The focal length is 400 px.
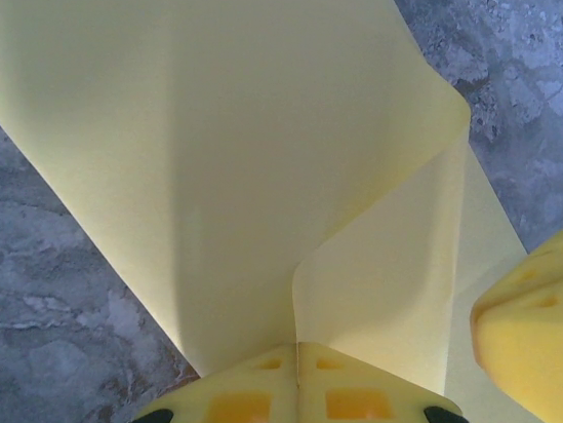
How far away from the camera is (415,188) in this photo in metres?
0.11

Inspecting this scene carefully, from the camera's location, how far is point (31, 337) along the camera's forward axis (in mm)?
75

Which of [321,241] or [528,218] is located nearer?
[321,241]

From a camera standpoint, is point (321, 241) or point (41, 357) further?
point (321, 241)

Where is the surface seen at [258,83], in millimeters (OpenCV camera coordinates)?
(-5, -30, 94)

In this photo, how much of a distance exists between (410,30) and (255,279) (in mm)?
82

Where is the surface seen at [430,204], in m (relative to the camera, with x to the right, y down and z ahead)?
(0.042, -0.002, 0.113)

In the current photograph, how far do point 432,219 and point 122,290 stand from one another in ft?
0.27

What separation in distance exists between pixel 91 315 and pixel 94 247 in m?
0.01

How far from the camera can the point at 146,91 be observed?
8.4 centimetres

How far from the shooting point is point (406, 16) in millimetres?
113

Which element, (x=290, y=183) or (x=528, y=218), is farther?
(x=528, y=218)

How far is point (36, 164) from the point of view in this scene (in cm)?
7.6

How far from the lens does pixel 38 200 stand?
76 mm

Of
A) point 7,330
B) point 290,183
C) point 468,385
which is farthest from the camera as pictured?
point 468,385

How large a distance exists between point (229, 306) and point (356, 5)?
0.274 ft

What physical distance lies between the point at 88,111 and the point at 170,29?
25 millimetres

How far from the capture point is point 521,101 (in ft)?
0.43

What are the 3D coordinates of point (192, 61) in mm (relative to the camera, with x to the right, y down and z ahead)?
(-19, -33, 88)

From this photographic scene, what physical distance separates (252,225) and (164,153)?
25mm

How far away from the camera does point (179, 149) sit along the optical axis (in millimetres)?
86

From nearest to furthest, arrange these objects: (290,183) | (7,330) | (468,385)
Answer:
(7,330) → (290,183) → (468,385)

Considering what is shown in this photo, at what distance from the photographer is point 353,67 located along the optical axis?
0.10 metres
